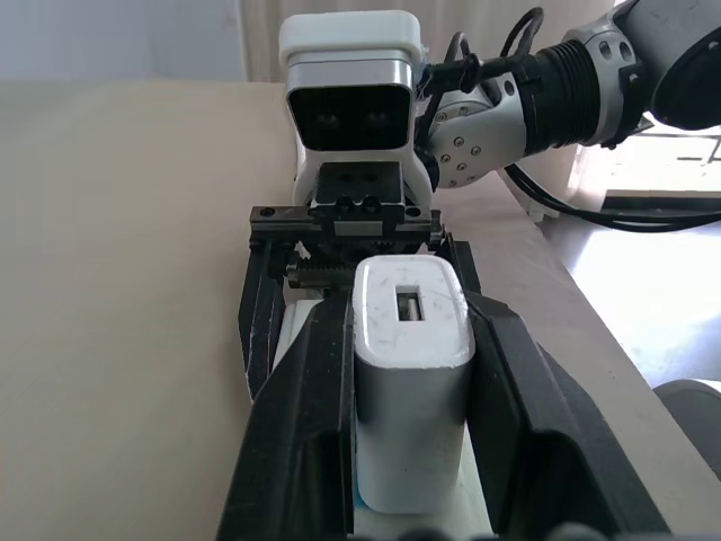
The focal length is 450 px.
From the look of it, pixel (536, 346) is 75 mm from the camera.
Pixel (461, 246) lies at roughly 183 mm from the camera.
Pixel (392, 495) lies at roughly 97 mm from the camera.
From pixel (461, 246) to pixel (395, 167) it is 42 mm.
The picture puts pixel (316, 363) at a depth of 72 mm.
